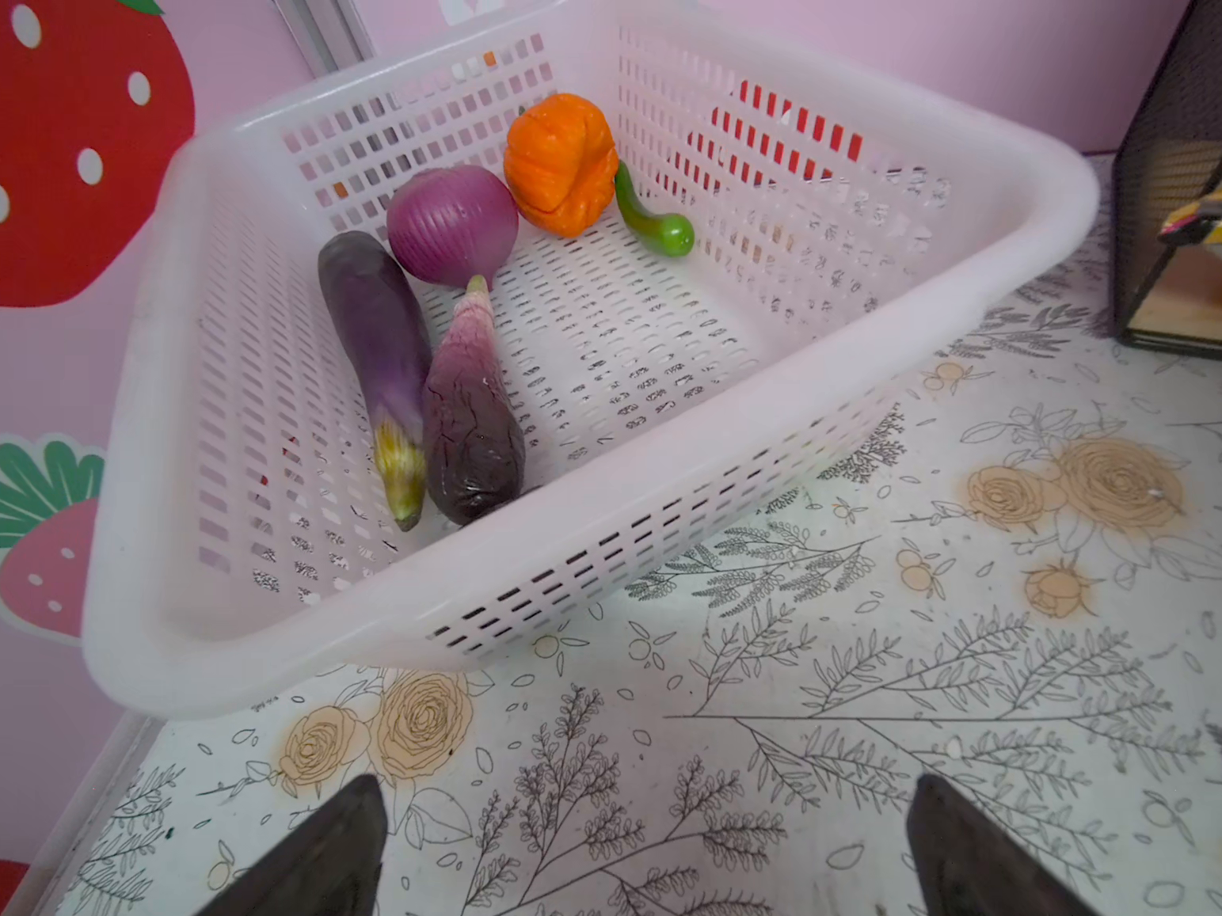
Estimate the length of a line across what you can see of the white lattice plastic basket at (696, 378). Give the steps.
Actual size ≈ 26.2 cm
Edges: (99, 512), (971, 108)
Size in pixels = √((971 - 99)² + (512 - 108)²) = 961 px
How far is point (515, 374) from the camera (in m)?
0.29
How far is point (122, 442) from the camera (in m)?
0.14
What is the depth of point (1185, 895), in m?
0.14
